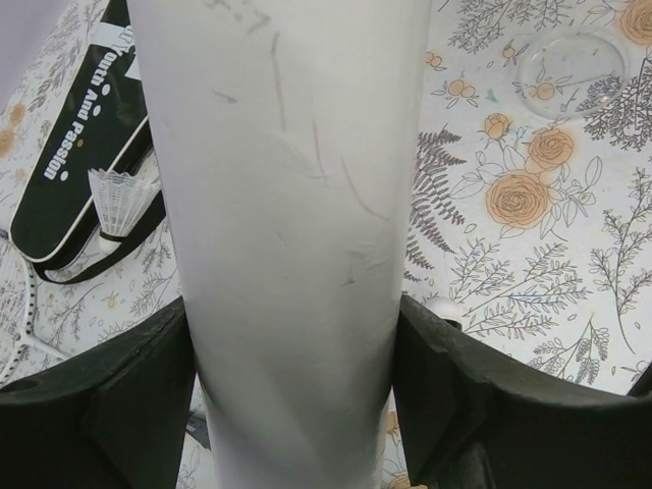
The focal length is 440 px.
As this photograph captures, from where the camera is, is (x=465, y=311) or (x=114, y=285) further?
(x=114, y=285)

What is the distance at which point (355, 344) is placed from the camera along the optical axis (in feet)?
0.344

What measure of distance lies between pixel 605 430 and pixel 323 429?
78mm

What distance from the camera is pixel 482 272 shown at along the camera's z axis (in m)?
0.302

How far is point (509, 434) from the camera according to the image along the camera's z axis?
6.5 centimetres

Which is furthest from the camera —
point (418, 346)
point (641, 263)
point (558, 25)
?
point (558, 25)

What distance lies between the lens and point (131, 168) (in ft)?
1.418

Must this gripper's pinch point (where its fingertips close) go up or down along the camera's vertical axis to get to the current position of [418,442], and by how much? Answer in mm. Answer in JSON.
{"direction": "down", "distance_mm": 31}

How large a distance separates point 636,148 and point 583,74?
0.062m

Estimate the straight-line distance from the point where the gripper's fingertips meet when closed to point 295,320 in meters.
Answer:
0.052

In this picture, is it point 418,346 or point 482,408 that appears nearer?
point 482,408

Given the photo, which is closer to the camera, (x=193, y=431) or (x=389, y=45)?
(x=389, y=45)

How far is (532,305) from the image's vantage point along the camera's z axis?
28.7 centimetres

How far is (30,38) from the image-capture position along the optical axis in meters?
0.547

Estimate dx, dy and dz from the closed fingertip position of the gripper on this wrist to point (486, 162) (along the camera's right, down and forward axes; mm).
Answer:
(122, -79, 167)

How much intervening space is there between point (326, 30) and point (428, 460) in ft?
0.314

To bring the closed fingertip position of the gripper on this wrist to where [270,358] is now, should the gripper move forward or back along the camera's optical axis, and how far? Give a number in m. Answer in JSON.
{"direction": "back", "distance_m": 0.047}

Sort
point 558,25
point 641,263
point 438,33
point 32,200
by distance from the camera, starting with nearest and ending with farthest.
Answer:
point 641,263, point 558,25, point 438,33, point 32,200

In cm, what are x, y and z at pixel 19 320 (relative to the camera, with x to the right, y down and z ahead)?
(-33.3, 8.3, 45.7)

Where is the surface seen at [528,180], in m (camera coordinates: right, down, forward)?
(0.137, -0.043, 0.304)

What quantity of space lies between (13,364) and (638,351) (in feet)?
1.786

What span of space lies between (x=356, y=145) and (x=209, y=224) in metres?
0.033

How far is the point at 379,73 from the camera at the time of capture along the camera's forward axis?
0.259ft

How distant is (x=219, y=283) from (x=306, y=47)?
0.051 metres

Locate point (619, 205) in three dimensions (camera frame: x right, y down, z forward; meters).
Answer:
(0.184, -0.025, 0.281)

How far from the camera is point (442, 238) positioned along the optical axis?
1.036ft

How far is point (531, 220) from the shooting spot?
297 mm
